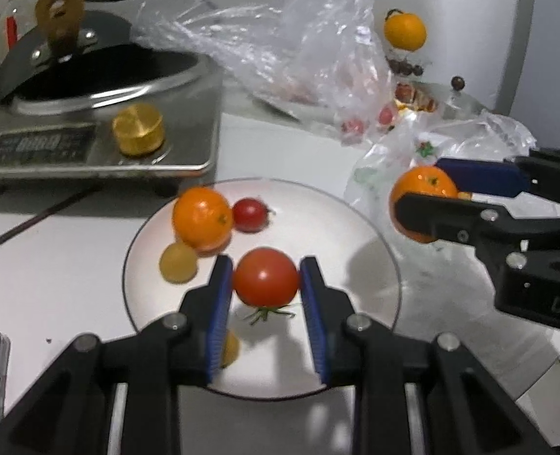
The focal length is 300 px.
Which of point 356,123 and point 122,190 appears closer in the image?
point 122,190

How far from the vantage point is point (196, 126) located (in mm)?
220

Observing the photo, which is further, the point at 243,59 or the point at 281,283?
the point at 243,59

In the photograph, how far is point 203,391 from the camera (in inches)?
5.81

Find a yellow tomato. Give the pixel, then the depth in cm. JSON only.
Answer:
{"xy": [178, 262], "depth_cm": 18.0}

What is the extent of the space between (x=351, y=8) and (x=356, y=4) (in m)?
0.015

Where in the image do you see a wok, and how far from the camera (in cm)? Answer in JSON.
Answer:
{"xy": [111, 71], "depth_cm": 26.8}

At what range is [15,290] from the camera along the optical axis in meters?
0.162

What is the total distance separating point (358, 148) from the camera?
0.383 meters

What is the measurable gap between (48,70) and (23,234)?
208 mm

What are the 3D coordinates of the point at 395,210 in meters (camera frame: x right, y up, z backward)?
(0.055, 0.007, -0.133)

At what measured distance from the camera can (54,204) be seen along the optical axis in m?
0.236

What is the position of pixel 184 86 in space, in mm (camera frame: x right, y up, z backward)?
(-101, 147, -278)

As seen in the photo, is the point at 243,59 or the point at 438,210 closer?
the point at 438,210

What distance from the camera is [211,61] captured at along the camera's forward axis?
0.343 metres

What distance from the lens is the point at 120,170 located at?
0.633 feet

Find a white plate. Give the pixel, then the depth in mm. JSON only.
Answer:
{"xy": [274, 362], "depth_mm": 159}

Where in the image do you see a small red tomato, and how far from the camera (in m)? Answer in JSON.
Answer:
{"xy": [250, 214], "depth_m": 0.225}

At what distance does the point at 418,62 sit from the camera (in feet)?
1.780

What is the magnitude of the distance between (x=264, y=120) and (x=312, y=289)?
0.370 meters

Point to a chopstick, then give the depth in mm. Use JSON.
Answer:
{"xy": [22, 227], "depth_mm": 207}

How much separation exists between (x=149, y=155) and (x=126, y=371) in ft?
0.555
